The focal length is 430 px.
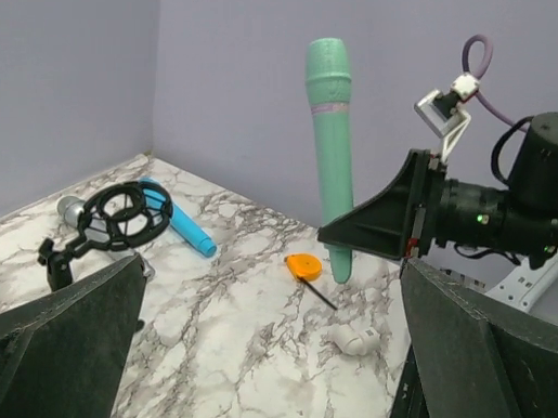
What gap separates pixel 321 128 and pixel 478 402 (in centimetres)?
33.8

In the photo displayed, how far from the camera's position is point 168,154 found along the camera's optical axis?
1.070 m

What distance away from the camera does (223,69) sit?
35.53 inches

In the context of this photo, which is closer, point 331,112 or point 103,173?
point 331,112

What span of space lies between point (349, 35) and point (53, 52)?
51.1 centimetres

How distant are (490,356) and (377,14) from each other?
75.0cm

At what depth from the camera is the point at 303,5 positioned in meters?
0.775

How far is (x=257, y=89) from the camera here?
887mm

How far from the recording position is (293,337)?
2.132 feet

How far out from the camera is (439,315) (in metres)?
0.111

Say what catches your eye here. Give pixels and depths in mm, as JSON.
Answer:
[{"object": "microphone", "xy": [331, 144], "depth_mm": 402}]

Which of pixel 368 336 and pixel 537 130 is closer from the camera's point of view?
pixel 537 130

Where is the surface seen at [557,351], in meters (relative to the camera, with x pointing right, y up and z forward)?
(0.045, -0.023, 0.067)

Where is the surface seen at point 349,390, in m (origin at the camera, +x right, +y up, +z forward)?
(0.099, -0.255, 0.588)

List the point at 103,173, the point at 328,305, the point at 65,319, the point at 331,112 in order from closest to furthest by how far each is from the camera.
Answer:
the point at 65,319 → the point at 331,112 → the point at 328,305 → the point at 103,173

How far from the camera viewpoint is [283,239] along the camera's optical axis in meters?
0.859

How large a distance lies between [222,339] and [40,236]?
1.205ft

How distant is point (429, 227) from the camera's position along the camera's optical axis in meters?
0.364
